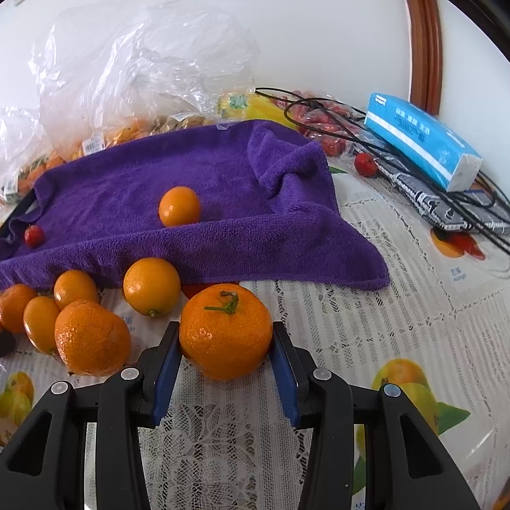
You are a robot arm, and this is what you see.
(1) Teleop here, how wide is the small orange at column 226, row 326 so I can set the jaws?
Solution: Roughly 4.3 cm
(2) I want to know how far the small orange at column 226, row 326 is from the camera.
Solution: Roughly 9.7 cm
(3) ok so the bigger orange at column 93, row 342 and the purple towel, which one is further away from the camera in this shot
Solution: The purple towel
